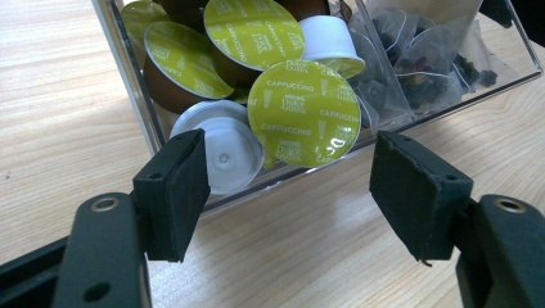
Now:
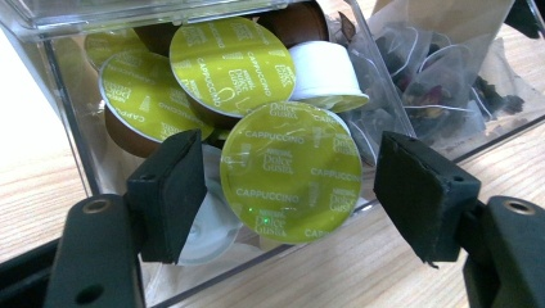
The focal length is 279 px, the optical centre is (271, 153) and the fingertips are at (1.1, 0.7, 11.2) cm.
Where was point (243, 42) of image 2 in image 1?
[261, 14]
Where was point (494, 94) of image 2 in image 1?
[472, 69]
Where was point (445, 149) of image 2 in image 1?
[428, 113]
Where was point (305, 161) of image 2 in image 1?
[315, 104]
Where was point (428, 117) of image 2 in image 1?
[415, 83]
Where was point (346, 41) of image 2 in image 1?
[344, 20]
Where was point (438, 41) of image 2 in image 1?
[425, 25]
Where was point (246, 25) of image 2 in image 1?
[262, 0]
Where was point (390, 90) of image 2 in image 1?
[383, 61]
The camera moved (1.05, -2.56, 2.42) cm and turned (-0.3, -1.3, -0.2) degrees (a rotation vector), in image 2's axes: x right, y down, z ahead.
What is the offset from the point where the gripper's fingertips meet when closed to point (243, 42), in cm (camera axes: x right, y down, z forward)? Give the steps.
Same point in image 1: (261, 14)
Lens distortion: small
With the camera's turn undone = (261, 14) rotated by (0.3, 1.3, 0.2) degrees = (268, 12)
Disparity in y = 12 − 42 = -30 px
Pixels from centre = 12 − 153 = -141 px
Depth = (focal length × move down − pixels from centre × move ahead) / disparity = (279 × (-2.56) − (-141) × 2.42) / (-30) = (-714.24 − (-341.22)) / (-30) = -373.02 / (-30) = 12.4 cm
Right of the camera = (x − centre x) × depth / focal length = (243 − 271) × 12.4 / 279 = -1.2 cm
Down from the camera = (y − centre y) × depth / focal length = (42 − 153) × 12.4 / 279 = -4.9 cm
From the fingertips = (right, down, depth) − fingertips = (-1.2, -4.9, 12.4) − (1.1, 0.7, 11.2) = (-2.3, -5.6, 1.2) cm
Is that point where the fingertips would close? no
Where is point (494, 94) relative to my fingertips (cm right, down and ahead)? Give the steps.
Same point in image 1: (472, 69)
Lens distortion: small
With the camera's turn undone = (472, 69) rotated by (0.3, 1.3, 0.2) degrees = (482, 67)
Disparity in y = 67 − 94 = -27 px
Pixels from centre = 67 − 153 = -86 px
Depth = (focal length × move down − pixels from centre × move ahead) / disparity = (279 × (-2.56) − (-86) × 2.42) / (-27) = (-714.24 − (-208.12)) / (-27) = -506.12 / (-27) = 18.7 cm
Right of the camera ≈ 15.1 cm
Down from the camera ≈ -4.0 cm
From the fingertips = (right, down, depth) − fingertips = (15.1, -4.0, 18.7) − (1.1, 0.7, 11.2) = (14.0, -4.7, 7.5) cm
Is that point where the fingertips would close? no
